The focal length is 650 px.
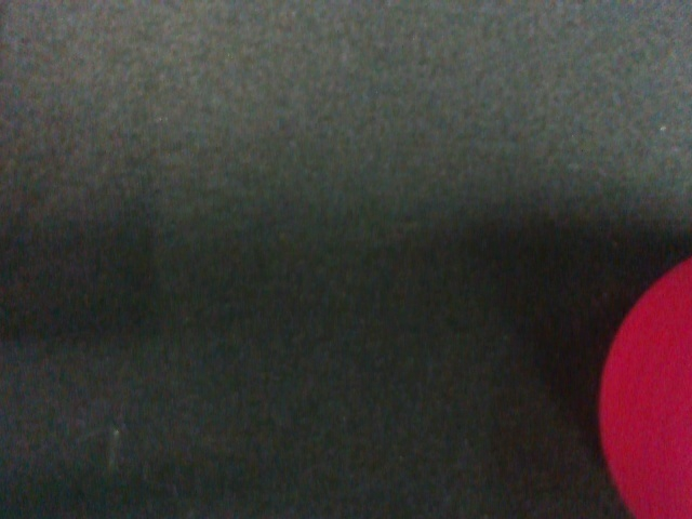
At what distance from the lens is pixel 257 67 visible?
0.117 m

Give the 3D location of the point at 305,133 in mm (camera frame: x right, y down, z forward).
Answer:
(-7, -23, 117)

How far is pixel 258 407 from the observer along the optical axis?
117 millimetres

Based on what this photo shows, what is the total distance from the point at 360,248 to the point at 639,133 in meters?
0.053

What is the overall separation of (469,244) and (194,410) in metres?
0.057

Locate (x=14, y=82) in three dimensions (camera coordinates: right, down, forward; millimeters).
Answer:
(-59, -31, 117)

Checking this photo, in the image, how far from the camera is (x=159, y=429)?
117 mm

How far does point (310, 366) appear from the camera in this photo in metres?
0.117

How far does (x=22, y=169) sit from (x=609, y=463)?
0.112m

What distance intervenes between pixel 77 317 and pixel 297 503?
0.167 ft

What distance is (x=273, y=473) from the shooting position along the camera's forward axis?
117 mm

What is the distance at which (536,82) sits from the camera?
4.57 inches

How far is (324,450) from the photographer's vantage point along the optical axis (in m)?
0.117

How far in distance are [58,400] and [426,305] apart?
0.067m

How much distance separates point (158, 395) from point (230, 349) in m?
0.015

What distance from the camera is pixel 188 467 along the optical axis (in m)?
0.117

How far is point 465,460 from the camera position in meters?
0.116

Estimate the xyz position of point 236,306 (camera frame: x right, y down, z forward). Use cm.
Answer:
(-2.0, 0.8, 11.7)
